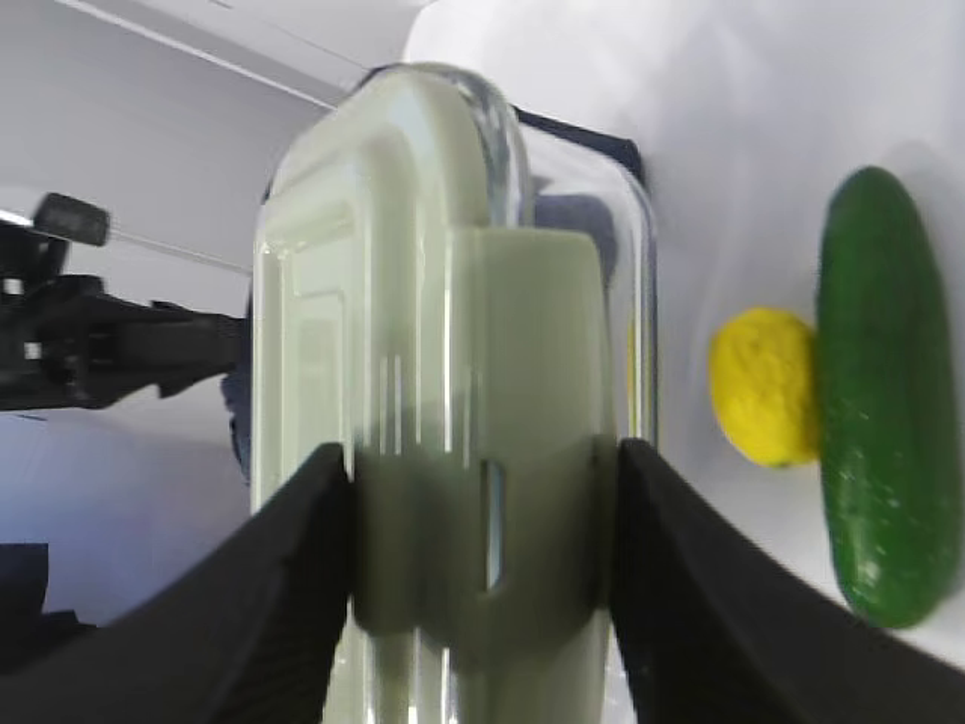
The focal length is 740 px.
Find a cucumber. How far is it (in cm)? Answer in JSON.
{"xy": [885, 388], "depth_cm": 25.7}
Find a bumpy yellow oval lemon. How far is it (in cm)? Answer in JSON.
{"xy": [762, 353], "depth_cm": 30.1}
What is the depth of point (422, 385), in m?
0.103
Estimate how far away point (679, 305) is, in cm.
40.2
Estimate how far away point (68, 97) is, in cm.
116.2
